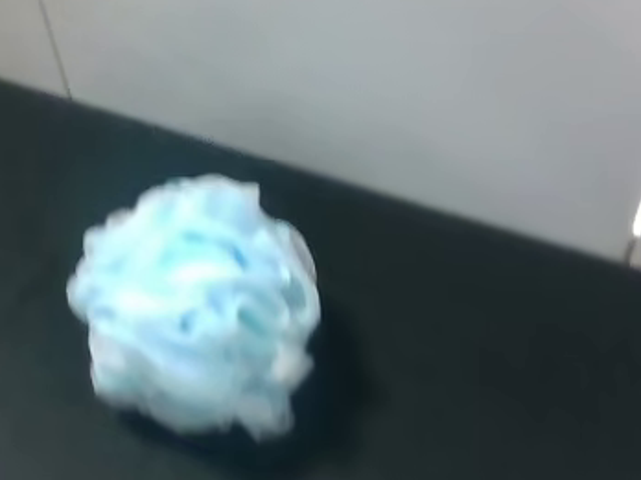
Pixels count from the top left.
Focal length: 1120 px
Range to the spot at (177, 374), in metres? around 0.590 metres
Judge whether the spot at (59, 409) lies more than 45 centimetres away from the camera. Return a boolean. true
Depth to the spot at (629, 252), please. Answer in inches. around 28.6 inches
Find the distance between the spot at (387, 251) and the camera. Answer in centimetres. around 73.1 centimetres
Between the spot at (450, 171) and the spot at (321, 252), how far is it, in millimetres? around 96 millimetres
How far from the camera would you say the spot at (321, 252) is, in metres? around 0.730 metres
